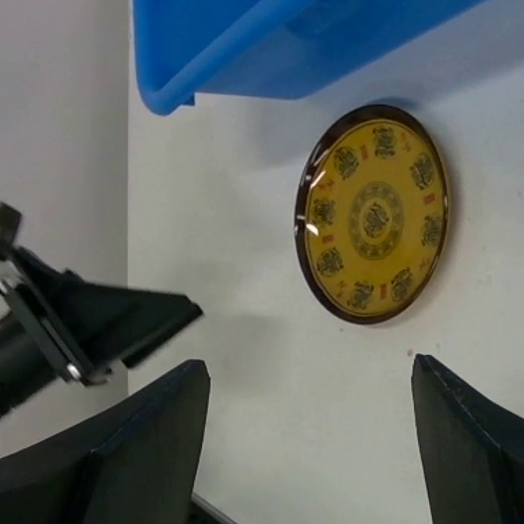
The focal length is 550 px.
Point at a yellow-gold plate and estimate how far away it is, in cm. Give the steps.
Location: (373, 205)
Edge pixels: (372, 106), (372, 322)
Size in pixels = 322 - 106 = 216 px
True size ≈ 14.7 cm
Distance = focal length × true size / size in pixels = 550 × 14.7 / 216 = 37.4 cm
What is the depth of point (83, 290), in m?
0.367
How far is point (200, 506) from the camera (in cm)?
59.4
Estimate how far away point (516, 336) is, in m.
0.308
